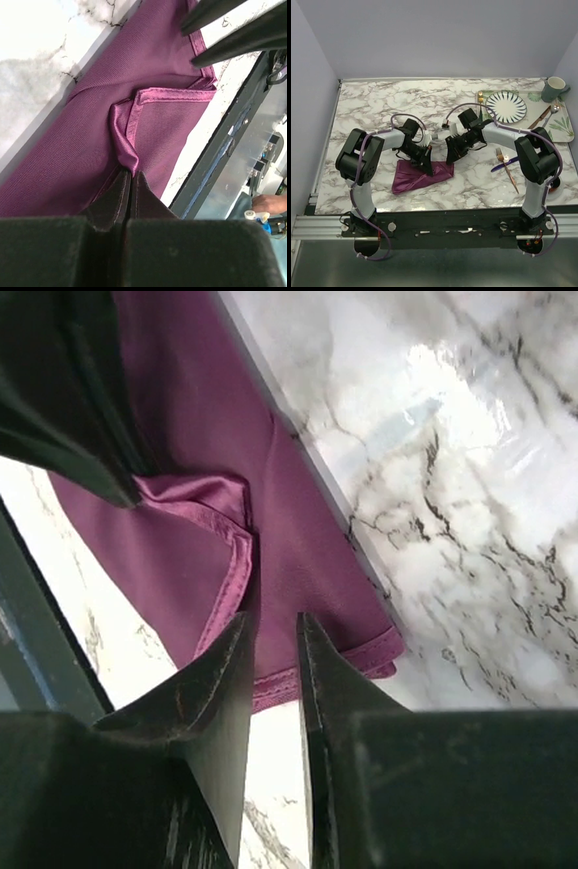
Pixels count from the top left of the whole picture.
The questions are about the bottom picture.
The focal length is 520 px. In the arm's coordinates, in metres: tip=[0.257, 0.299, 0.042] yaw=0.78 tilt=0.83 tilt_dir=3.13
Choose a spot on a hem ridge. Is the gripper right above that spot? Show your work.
Hem ridge: at (239, 567)
Where the gripper would land: (307, 607)
Gap right in the picture ≈ -0.029 m
Gap up in the picture ≈ 0.008 m
Picture right, in the arm's axes = (cos(yaw), sin(yaw)) = (cos(0.78), sin(0.78)) = (0.711, 0.703)
Picture up, in the arm's axes = (-sin(yaw), cos(yaw)) = (-0.703, 0.711)
Move = gap right × picture right + gap up × picture up = -0.029 × (0.711, 0.703) + 0.008 × (-0.703, 0.711) = (-0.026, -0.015) m
Target = tip + move = (0.257, 0.299) + (-0.026, -0.015) = (0.231, 0.284) m
Length of the move = √((-0.026)² + (-0.015)²) = 0.030 m
Lined up (within 0.02 m)? 0.030 ≥ 0.02, so no
